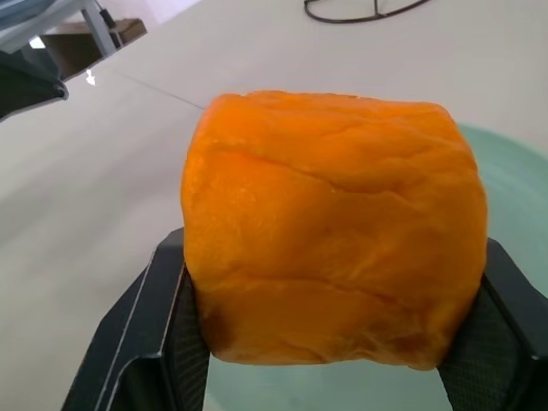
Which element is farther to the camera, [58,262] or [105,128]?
[105,128]

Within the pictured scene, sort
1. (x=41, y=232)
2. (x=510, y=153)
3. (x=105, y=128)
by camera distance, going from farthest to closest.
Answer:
(x=105, y=128) > (x=41, y=232) > (x=510, y=153)

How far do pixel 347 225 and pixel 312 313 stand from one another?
0.016 metres

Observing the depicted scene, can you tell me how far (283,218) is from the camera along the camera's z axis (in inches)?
2.53

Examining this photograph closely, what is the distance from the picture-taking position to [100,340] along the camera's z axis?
60mm

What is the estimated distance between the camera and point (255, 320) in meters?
0.070

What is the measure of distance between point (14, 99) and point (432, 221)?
175mm

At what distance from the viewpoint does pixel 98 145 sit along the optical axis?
1.385ft

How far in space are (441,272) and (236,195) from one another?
0.035 metres

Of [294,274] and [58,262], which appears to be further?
[58,262]

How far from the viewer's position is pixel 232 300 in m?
0.068

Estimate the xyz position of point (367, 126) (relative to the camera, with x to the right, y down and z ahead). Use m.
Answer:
(0.016, -0.013, 0.072)

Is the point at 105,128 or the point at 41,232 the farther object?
the point at 105,128

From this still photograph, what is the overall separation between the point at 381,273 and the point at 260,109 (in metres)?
0.035

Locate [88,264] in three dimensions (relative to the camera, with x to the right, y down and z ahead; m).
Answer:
(-0.136, 0.043, 0.291)

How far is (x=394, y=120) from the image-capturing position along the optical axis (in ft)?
0.246

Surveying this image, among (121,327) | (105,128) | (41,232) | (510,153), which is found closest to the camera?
(121,327)

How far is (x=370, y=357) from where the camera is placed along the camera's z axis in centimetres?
7.5

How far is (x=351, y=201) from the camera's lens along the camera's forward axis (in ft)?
0.213

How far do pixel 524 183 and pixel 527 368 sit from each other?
7.97 inches

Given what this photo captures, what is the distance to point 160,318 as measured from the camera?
60 mm

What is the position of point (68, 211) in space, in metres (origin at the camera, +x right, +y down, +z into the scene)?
(-0.180, 0.005, 0.348)
